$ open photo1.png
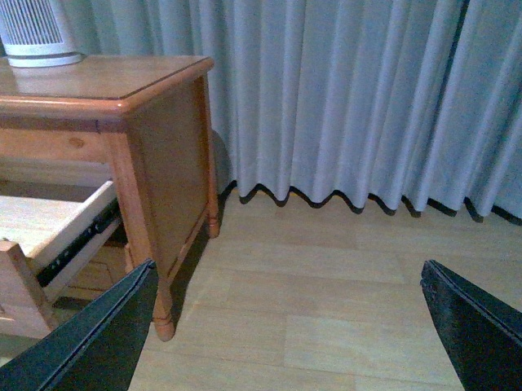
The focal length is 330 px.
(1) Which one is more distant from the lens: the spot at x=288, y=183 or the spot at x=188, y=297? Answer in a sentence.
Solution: For the spot at x=288, y=183 versus the spot at x=188, y=297, the deeper object is the spot at x=288, y=183.
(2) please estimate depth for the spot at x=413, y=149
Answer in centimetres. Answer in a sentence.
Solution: The range from the camera to the spot at x=413, y=149 is 95.1 cm.
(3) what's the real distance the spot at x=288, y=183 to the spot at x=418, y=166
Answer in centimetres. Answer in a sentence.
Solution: As the crow flies, the spot at x=288, y=183 to the spot at x=418, y=166 is 41.4 cm.
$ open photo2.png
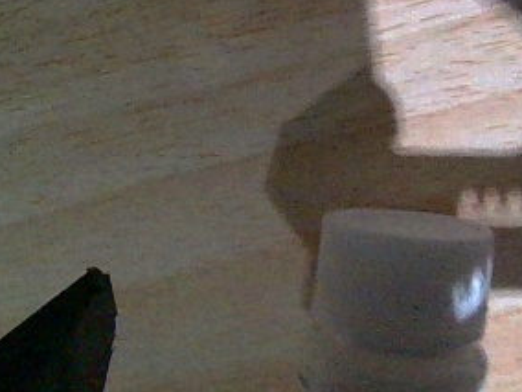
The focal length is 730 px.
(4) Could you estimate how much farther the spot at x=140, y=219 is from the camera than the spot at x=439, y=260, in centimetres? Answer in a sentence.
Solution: Behind the spot at x=439, y=260, at a greater camera distance, sits the spot at x=140, y=219, by 3.6 cm.
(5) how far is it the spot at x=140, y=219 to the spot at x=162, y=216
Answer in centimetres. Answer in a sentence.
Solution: The spot at x=140, y=219 and the spot at x=162, y=216 sit about 0.4 cm from each other.
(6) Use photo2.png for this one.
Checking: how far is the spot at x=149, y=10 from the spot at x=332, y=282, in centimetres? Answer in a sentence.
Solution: Going straight from the spot at x=149, y=10 to the spot at x=332, y=282 covers 5.9 cm.
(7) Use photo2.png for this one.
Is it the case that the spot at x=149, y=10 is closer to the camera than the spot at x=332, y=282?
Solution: no
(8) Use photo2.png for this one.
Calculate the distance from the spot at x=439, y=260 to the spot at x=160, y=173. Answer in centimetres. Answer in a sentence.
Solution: The real-world distance between the spot at x=439, y=260 and the spot at x=160, y=173 is approximately 5.6 cm.
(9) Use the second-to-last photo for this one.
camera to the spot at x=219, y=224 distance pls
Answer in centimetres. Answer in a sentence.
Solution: The range from the camera to the spot at x=219, y=224 is 103.0 cm.
